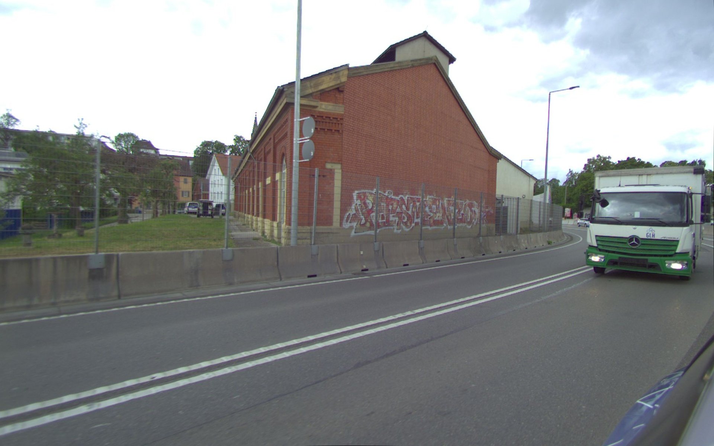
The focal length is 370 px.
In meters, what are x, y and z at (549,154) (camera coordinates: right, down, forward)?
(15.93, -5.00, 29.76)

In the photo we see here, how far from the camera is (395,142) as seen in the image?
15.1 m

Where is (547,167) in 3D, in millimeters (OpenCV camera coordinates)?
(15771, -3952, 29753)

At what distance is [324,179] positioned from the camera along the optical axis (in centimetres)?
1249

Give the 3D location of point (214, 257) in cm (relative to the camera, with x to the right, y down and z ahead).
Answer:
(-312, 85, 838)

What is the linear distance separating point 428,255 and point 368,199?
3.01m

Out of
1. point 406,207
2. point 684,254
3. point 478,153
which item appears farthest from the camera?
point 478,153

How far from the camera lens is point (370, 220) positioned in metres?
14.0

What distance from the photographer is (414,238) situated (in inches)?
646

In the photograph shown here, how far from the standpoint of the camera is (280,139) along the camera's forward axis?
1435cm

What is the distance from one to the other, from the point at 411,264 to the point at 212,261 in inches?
273

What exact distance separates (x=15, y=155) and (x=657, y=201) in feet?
49.6

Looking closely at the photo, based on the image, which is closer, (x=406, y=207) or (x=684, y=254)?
(x=684, y=254)

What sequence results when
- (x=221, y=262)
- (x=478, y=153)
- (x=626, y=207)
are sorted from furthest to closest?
(x=478, y=153), (x=626, y=207), (x=221, y=262)

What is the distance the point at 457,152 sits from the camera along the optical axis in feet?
64.4

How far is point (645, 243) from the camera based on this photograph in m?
9.67

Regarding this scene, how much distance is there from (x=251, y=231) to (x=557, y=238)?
22812mm

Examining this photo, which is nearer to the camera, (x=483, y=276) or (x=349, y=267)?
(x=483, y=276)

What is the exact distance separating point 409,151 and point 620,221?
8.16m

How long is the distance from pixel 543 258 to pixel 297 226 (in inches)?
420

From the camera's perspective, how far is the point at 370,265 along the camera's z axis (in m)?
11.6

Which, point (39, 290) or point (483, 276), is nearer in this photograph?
point (39, 290)

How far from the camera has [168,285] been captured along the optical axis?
7590 mm
